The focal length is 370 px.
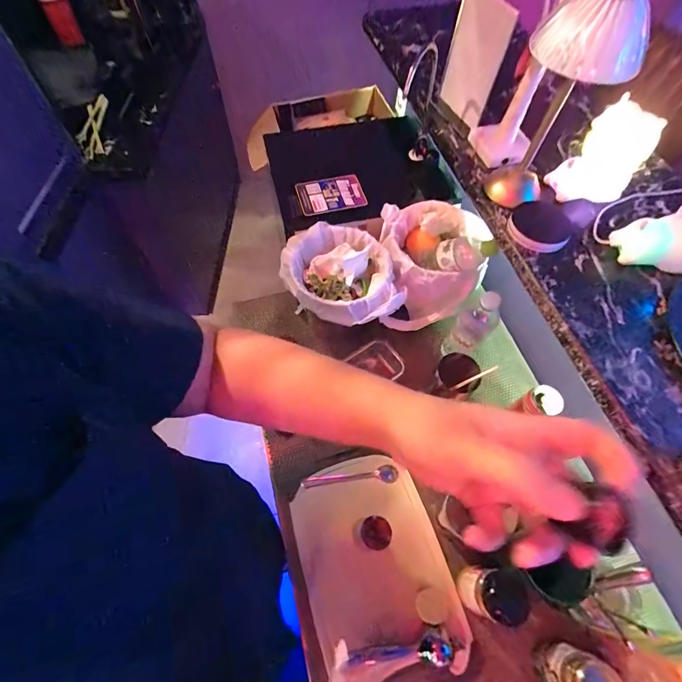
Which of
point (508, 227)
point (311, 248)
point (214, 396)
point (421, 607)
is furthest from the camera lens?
point (311, 248)

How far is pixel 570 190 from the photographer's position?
0.714 metres

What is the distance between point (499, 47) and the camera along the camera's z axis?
29.62 inches

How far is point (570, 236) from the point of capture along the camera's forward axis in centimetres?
66.5

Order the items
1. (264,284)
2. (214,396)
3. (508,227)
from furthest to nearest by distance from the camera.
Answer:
1. (264,284)
2. (508,227)
3. (214,396)

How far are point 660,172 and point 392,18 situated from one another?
0.822 metres

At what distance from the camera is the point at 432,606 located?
60.6cm

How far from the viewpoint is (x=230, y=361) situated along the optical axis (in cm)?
39.1

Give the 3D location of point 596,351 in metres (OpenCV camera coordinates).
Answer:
(0.376, 0.016, 0.557)

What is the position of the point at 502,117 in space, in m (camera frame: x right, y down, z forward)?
(0.320, -0.446, 0.740)

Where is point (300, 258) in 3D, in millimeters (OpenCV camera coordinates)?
(-86, -170, 758)

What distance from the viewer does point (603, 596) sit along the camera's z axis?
0.554 meters

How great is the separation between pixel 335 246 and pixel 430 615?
0.691 metres

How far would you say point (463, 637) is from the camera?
1.940ft

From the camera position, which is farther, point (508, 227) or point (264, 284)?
point (264, 284)

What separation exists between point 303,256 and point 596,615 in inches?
29.98

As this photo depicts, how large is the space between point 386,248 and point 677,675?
72.6cm

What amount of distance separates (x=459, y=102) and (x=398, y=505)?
2.903ft

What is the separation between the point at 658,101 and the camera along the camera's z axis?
1.068 meters

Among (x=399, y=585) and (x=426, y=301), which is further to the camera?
(x=426, y=301)

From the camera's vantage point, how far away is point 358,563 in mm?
646

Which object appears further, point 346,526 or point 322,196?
point 322,196

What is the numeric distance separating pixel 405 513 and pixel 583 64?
0.724 meters
